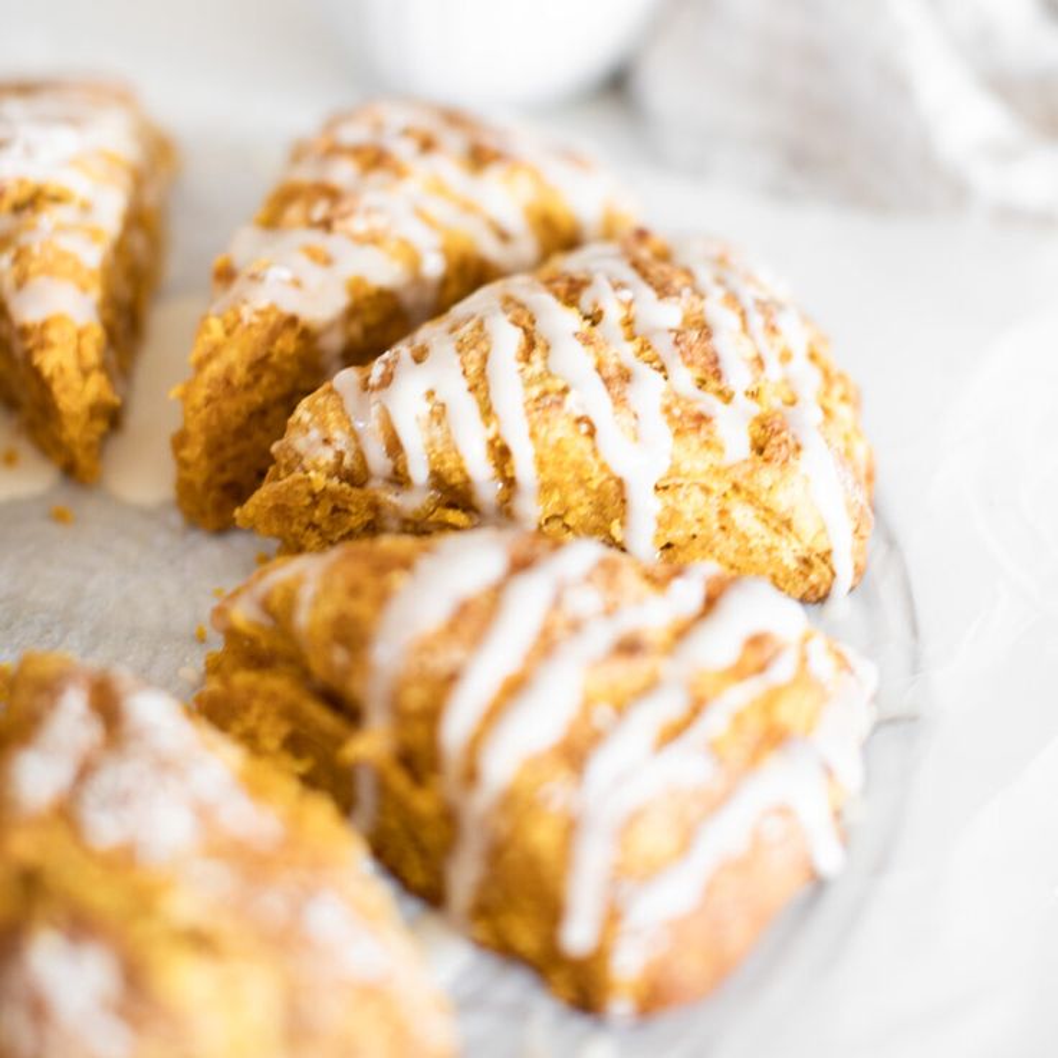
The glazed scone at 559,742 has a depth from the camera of 26.7 cm.
